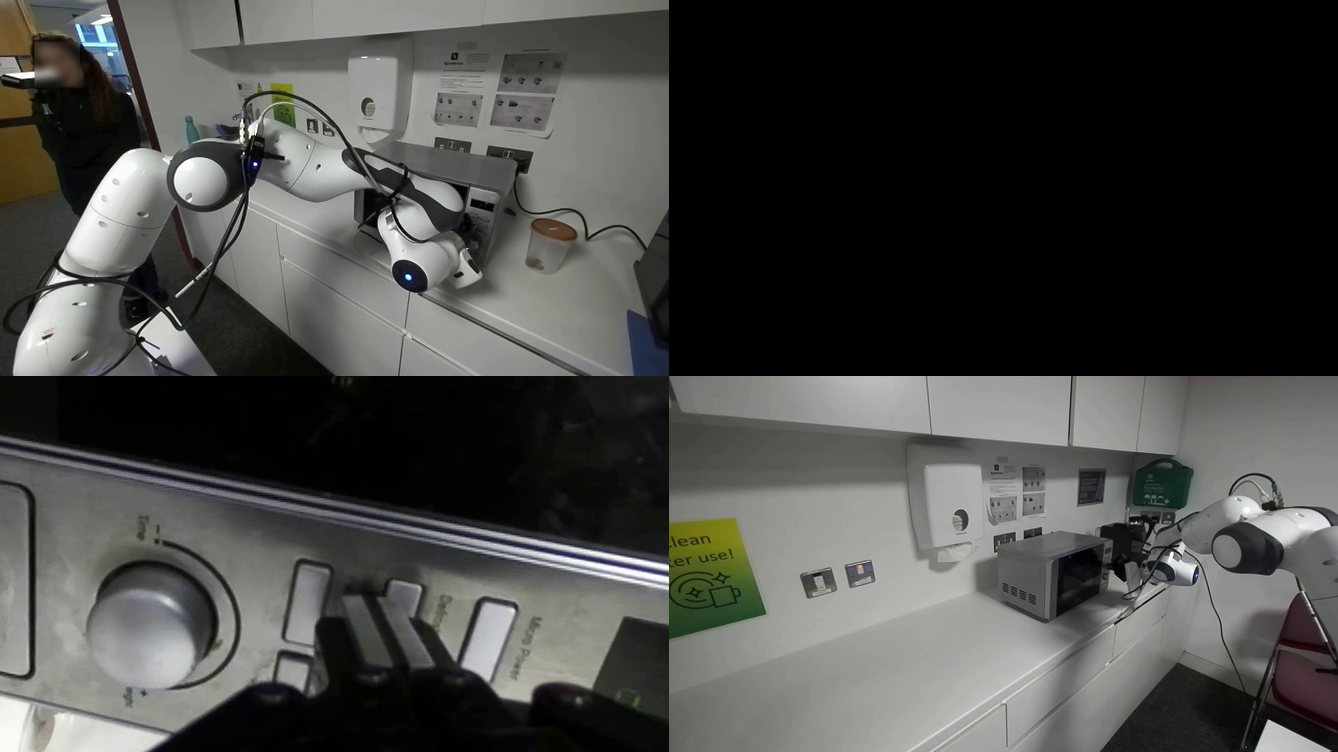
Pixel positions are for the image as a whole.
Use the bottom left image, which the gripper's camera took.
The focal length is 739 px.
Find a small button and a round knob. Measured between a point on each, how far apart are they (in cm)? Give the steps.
Small button: at (406, 597), depth: about 17.6 cm
Round knob: at (150, 626), depth: about 18.7 cm
Difference across the image: about 6.3 cm
Depth difference = 18.7 - 17.6 = 1.1 cm
Straight-line distance = sqrt(difference across the image^2 + depth difference^2) = sqrt(6.3^2 + 1.1^2) = 6.4 cm
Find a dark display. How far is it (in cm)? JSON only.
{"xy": [665, 664], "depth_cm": 16.9}
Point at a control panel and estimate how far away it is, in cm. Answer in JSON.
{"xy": [259, 543], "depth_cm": 18.2}
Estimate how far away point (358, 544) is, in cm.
17.5
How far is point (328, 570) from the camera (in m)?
0.179
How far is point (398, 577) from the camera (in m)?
0.176
